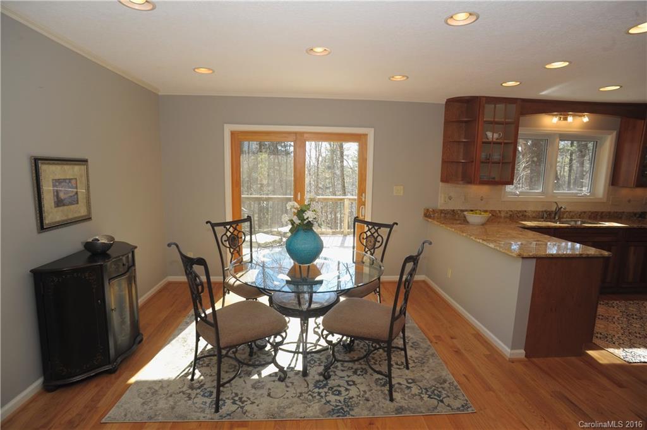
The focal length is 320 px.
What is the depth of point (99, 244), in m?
2.529
